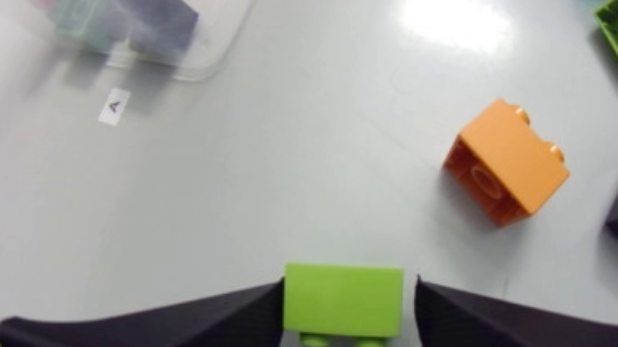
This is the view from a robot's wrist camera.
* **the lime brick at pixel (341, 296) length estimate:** 1.2 in.
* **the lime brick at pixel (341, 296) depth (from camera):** 3.6 in.
